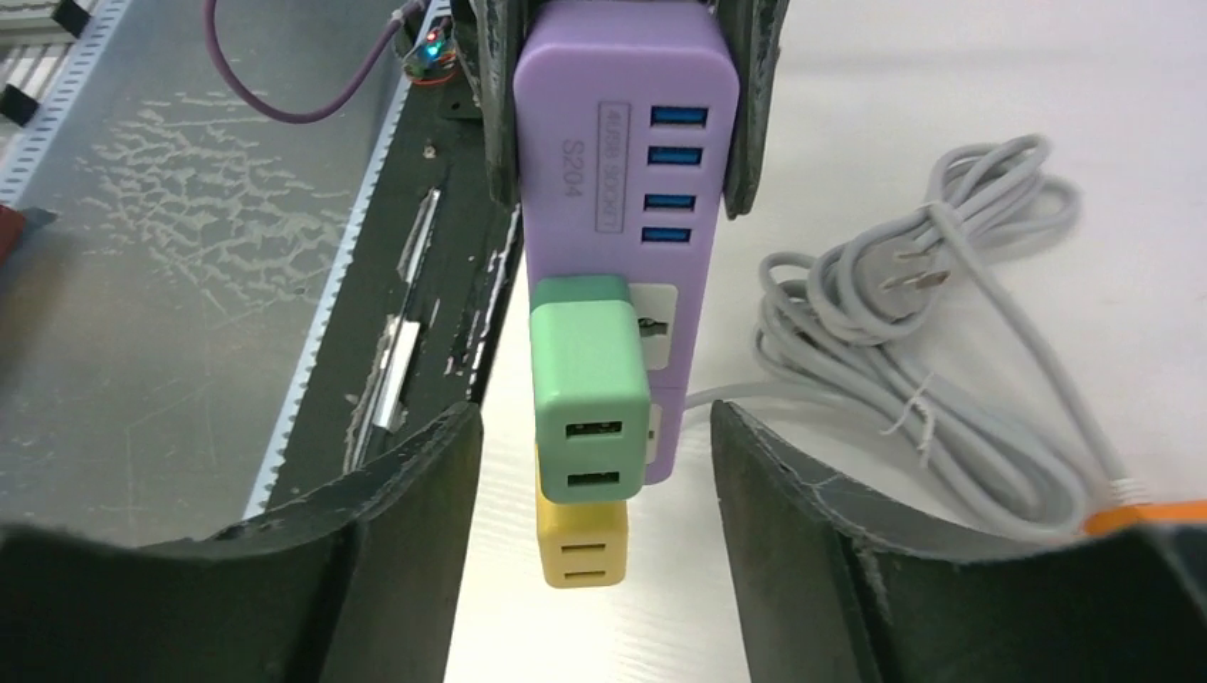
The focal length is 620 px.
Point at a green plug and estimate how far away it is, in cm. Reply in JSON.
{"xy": [588, 382], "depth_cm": 13.8}
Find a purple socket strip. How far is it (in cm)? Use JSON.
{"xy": [626, 128], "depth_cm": 13.8}
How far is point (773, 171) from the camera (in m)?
0.386
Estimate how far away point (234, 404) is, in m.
0.407
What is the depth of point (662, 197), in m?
0.151
